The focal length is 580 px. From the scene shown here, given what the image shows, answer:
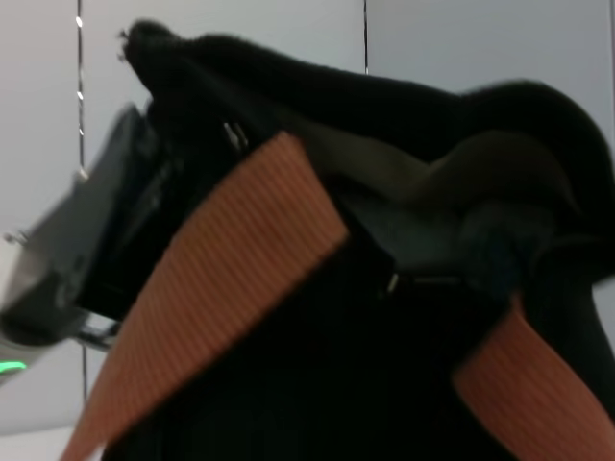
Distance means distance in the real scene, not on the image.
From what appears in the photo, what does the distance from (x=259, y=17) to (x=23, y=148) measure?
0.350 m

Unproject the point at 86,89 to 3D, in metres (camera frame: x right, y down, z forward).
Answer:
(-0.269, -0.169, 0.696)

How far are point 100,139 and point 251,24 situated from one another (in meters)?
0.258

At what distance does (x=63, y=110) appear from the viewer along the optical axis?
2.244 feet

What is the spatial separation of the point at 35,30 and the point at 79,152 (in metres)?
0.144

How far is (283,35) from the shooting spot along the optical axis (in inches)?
32.15

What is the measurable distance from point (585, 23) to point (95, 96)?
541 mm

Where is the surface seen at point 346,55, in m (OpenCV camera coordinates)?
(0.048, -0.261, 0.860)

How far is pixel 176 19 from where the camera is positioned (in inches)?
29.32

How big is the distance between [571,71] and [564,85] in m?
0.015

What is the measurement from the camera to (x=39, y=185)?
0.671 meters

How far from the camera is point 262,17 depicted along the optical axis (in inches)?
31.56

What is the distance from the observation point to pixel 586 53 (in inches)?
22.32

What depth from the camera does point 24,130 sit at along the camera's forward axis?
66.4cm

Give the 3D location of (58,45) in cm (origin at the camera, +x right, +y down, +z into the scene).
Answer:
(-29.6, -21.6, 68.1)

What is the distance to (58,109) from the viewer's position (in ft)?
2.234

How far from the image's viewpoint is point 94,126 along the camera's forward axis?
2.295ft
